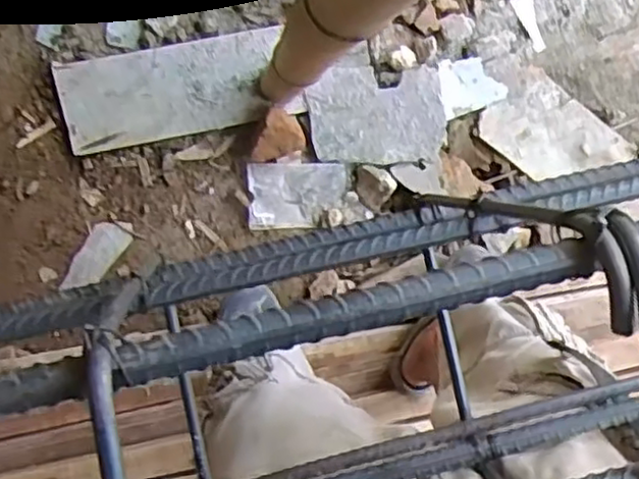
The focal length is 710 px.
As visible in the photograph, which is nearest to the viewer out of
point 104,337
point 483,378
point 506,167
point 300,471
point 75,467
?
point 104,337

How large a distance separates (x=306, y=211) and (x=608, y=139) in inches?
22.39

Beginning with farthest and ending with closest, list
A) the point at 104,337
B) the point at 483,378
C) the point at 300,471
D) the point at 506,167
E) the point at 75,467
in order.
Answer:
1. the point at 506,167
2. the point at 75,467
3. the point at 483,378
4. the point at 300,471
5. the point at 104,337

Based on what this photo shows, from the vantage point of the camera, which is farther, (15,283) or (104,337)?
(15,283)

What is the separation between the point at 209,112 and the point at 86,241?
0.316 m

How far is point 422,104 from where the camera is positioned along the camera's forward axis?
125.1 centimetres

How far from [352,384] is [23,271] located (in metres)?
0.602

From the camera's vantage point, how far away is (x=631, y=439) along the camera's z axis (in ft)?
1.568

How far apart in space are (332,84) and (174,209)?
0.359m

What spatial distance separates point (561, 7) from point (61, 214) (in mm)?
961

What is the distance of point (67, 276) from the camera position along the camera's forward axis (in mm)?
1263

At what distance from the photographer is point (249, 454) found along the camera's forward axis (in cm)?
48.4

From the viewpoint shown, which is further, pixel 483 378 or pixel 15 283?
pixel 15 283

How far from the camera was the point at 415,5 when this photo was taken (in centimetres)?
125.4

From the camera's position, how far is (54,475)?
1164 mm

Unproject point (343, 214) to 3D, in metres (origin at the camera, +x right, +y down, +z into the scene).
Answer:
(0.045, -0.046, 1.298)

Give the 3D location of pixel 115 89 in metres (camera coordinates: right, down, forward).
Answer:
(-0.347, -0.256, 1.218)

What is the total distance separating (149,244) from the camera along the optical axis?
1.280 m

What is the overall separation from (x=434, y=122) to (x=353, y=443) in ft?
2.822

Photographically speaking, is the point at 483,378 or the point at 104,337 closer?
the point at 104,337

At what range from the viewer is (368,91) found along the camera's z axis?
125.6 cm

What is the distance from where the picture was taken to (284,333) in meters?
0.219

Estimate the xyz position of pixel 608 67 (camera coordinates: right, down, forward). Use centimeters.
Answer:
(52.1, -30.9, 127.6)
